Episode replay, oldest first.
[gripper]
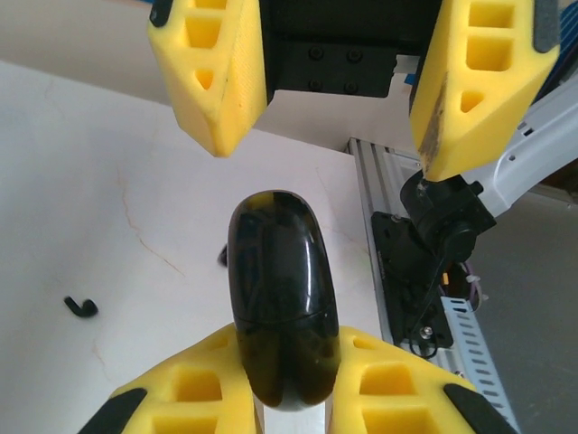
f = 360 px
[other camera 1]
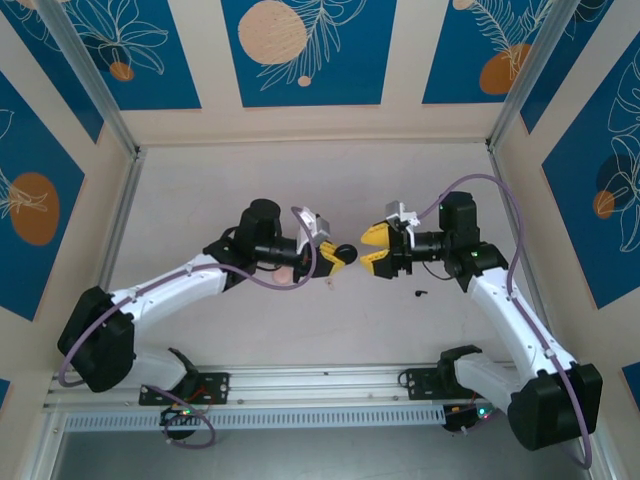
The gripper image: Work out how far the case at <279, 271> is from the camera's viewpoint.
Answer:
7 cm
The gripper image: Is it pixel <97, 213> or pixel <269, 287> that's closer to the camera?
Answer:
pixel <269, 287>
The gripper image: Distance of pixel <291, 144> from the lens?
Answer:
60 cm
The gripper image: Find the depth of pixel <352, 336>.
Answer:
8 cm
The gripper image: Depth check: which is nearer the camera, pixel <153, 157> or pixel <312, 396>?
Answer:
pixel <312, 396>
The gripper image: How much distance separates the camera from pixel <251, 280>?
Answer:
7 cm
